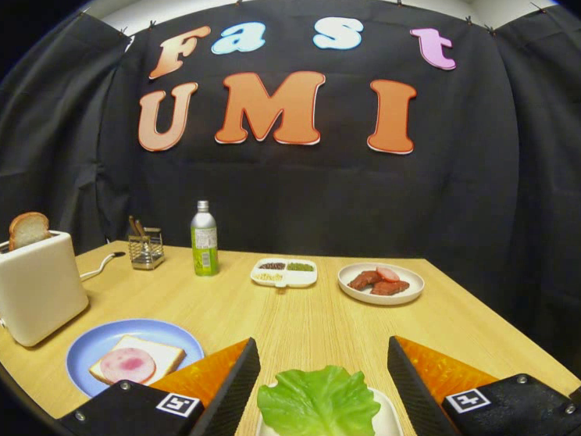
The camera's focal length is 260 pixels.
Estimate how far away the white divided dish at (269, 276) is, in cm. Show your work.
Physical size: about 16.0 cm
Edges: (251, 272), (316, 272)
Size in the image = 316 - 251 = 65 px
Depth = focal length * physical size / size in the image = 260 * 16.0 / 65 = 64.0 cm
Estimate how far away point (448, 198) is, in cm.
79.8
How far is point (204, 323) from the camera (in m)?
0.378
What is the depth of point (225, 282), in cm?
56.5
